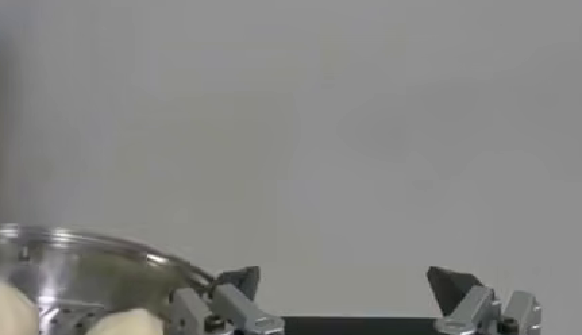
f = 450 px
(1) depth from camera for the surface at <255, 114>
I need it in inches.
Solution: 26.7 in.
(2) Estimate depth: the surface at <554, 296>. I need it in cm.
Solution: 39.8 cm.
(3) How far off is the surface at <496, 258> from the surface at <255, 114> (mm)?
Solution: 395 mm.
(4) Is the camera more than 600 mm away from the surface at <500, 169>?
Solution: No.
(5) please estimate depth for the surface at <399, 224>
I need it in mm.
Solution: 504 mm.
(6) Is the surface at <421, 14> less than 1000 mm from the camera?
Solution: Yes.
